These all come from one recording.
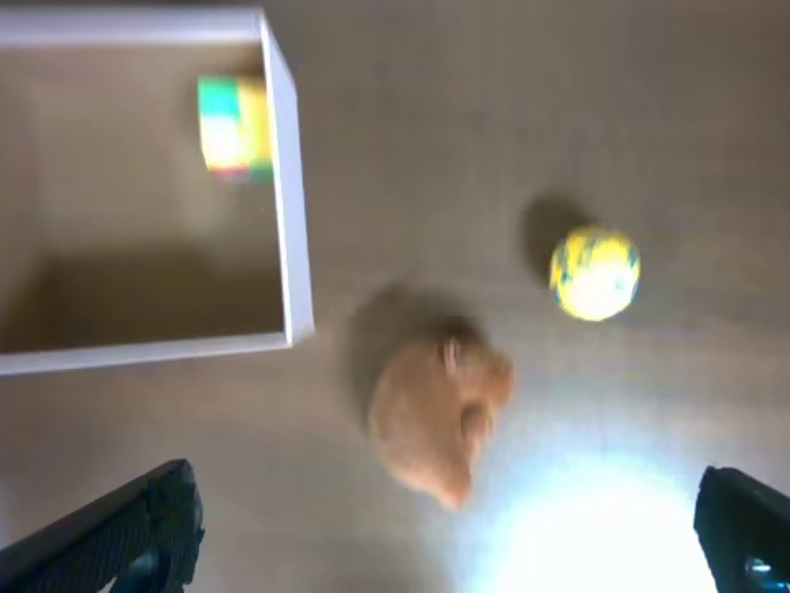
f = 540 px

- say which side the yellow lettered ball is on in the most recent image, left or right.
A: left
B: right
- B
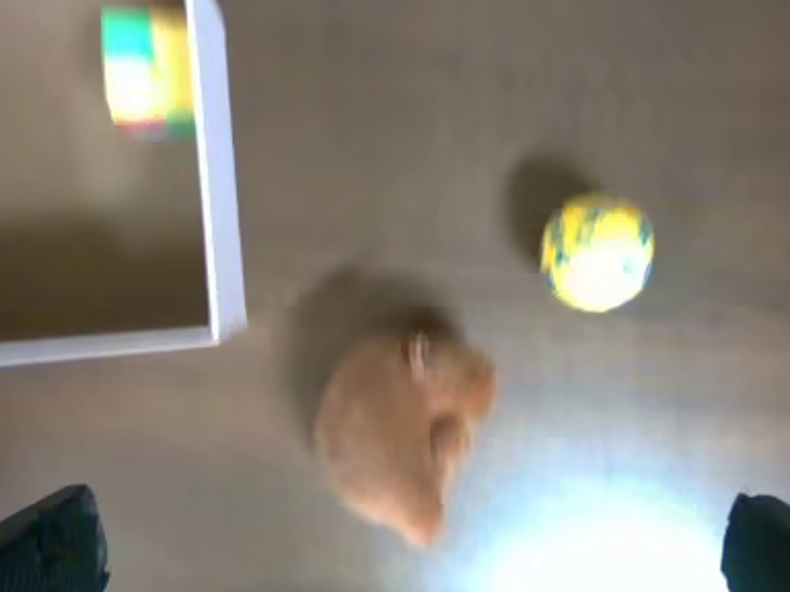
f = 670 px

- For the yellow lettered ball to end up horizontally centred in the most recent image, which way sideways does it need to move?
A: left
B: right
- A
